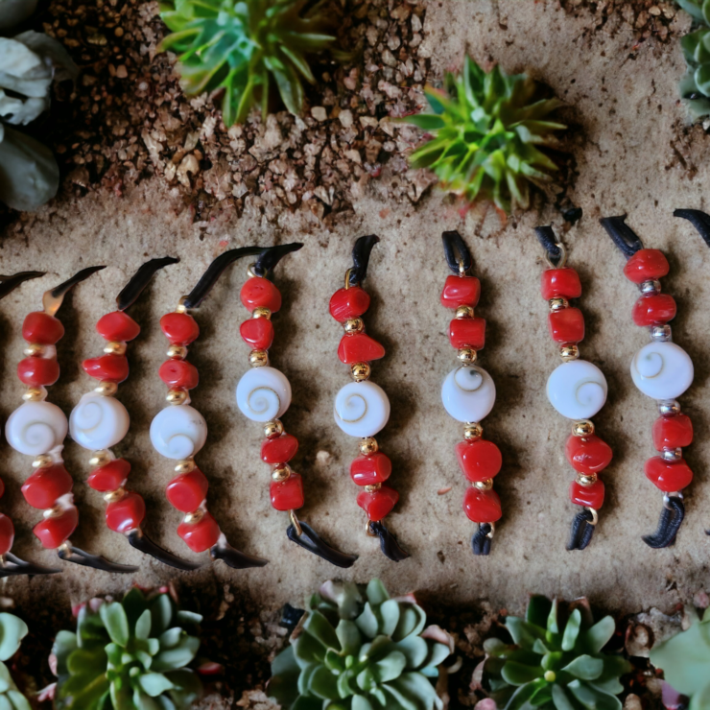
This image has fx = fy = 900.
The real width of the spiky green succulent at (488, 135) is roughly 28 mm.
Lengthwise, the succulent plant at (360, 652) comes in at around 34 mm.
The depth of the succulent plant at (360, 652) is 167 mm.
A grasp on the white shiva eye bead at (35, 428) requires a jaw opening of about 12 mm.
